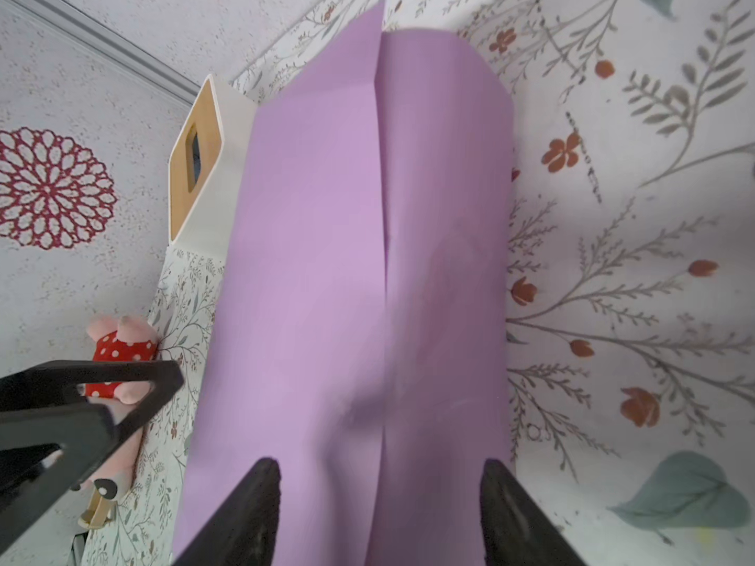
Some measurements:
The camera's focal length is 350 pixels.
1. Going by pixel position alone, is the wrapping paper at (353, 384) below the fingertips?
No.
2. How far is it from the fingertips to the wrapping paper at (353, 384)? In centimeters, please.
2.7 centimeters.
